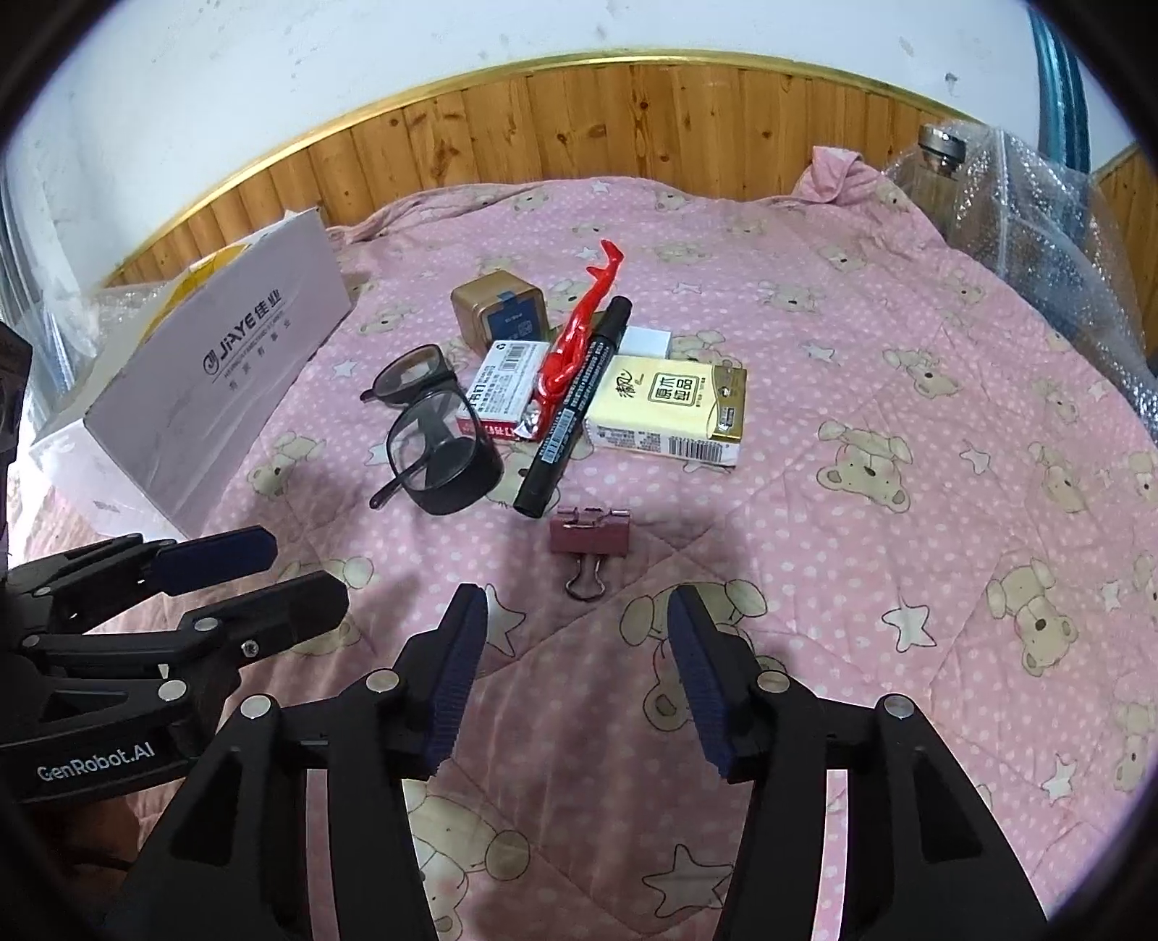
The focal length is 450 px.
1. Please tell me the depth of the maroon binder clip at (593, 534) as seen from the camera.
0.186 m
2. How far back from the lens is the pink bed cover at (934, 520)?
0.165 m
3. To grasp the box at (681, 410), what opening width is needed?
0.073 m
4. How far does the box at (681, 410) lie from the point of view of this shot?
0.204 m
